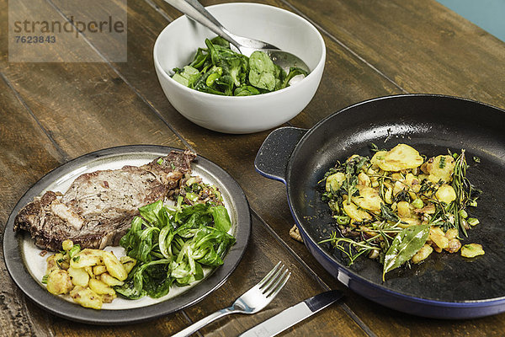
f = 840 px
The physical length of the grilled steak comes to roughly 20.5 centimeters.
Along the camera's viewing axis, the blue pan handle at pixel <278, 152> is 92.4 centimeters out.
To grasp the fork tines, the gripper must open about 2.0 centimeters.
Seen from the camera, the grilled steak lies at a depth of 88.4 centimeters.
A straight line from the blue pan handle at pixel <278, 152> to the grilled steak at pixel <100, 203> would be 20.1 centimeters long.
